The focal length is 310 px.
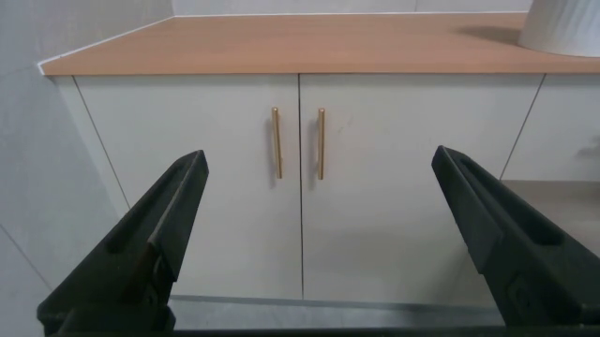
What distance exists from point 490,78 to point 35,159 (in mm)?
791

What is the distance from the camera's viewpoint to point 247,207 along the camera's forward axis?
70.3 cm

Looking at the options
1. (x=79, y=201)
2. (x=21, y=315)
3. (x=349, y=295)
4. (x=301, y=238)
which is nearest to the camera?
(x=21, y=315)

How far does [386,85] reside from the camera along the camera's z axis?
1.717 ft

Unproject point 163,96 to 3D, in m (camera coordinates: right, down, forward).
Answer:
(-0.247, -0.136, 0.554)

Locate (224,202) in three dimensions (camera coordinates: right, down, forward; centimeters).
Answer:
(-17.2, 7.0, 69.8)

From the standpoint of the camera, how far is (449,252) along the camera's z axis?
0.76 m

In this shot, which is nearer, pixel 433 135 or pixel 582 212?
pixel 433 135

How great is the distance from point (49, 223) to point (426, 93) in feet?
2.36

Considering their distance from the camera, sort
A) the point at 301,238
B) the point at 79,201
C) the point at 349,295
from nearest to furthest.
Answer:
the point at 79,201 → the point at 301,238 → the point at 349,295

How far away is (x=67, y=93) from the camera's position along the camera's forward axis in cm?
56.5

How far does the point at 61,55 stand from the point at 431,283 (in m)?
1.00

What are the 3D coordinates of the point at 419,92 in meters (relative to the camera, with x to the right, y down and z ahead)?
(0.206, -0.137, 0.528)

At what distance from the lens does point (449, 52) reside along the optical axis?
0.55 meters

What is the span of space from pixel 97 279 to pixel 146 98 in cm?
56.7

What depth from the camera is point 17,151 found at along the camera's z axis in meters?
0.50

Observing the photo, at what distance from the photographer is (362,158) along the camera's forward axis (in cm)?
61.2

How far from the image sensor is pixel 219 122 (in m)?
0.58

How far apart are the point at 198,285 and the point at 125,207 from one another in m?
0.32

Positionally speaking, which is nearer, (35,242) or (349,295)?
(35,242)

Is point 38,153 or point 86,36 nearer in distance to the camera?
point 38,153

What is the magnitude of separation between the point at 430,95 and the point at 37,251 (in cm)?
74.6

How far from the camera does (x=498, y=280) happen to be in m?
0.09
